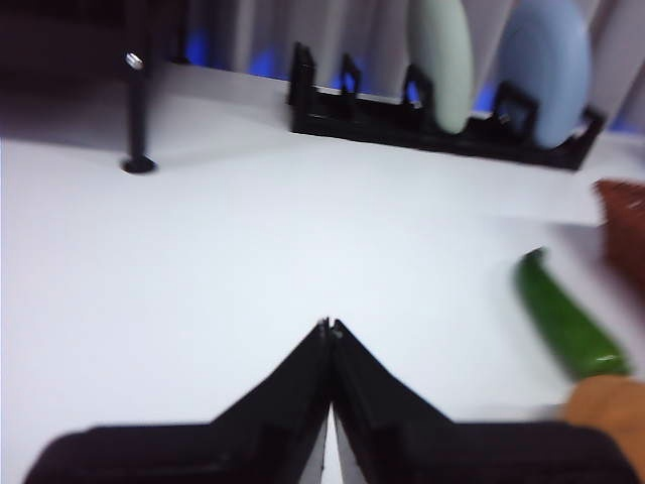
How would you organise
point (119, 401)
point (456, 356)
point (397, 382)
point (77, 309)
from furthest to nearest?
point (456, 356) → point (77, 309) → point (119, 401) → point (397, 382)

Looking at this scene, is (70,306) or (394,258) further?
(394,258)

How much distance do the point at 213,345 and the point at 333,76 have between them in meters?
0.59

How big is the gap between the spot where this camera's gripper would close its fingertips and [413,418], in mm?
55

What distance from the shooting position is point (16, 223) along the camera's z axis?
1.031ft

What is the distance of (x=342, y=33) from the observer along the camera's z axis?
71.1 cm

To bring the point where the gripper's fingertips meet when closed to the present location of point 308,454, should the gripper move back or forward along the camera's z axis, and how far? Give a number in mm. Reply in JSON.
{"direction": "back", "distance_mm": 38}

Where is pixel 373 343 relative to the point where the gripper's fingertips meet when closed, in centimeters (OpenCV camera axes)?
(2.8, 3.7, 15.7)

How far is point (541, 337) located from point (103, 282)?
0.975ft

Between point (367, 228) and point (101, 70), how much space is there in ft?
0.79

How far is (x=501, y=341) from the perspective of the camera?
1.036ft

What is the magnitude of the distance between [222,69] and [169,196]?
1.356 feet

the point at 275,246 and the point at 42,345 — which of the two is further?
the point at 275,246

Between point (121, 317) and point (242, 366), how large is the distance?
77 mm

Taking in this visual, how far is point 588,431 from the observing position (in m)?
0.06

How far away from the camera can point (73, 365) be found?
23.4cm

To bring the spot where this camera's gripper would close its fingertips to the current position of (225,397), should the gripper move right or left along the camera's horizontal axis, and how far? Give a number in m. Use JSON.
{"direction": "left", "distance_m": 0.054}

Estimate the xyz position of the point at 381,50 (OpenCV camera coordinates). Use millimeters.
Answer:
(83, -308, 737)

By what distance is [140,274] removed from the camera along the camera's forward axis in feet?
0.97

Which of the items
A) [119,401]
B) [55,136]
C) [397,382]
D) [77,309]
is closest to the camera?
[397,382]

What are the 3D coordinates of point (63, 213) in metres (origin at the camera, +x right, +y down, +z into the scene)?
(-0.192, -0.021, 0.333)

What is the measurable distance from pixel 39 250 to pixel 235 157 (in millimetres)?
210

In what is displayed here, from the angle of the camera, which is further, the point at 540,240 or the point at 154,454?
the point at 540,240

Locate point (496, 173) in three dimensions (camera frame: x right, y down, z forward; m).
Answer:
(0.206, -0.085, 0.568)

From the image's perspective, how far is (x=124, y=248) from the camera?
0.32 m

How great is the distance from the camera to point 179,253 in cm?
32.3

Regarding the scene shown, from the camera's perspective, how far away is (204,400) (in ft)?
0.76
